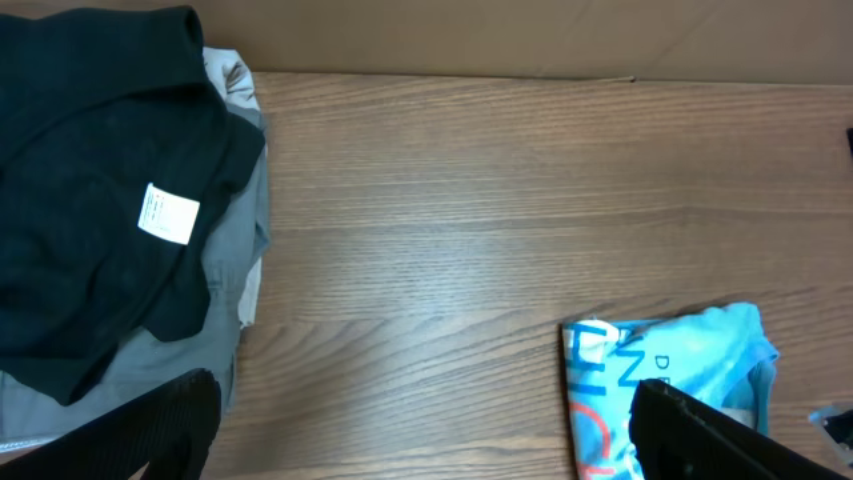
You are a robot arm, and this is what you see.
The range from the camera to the small white tag is ten inches.
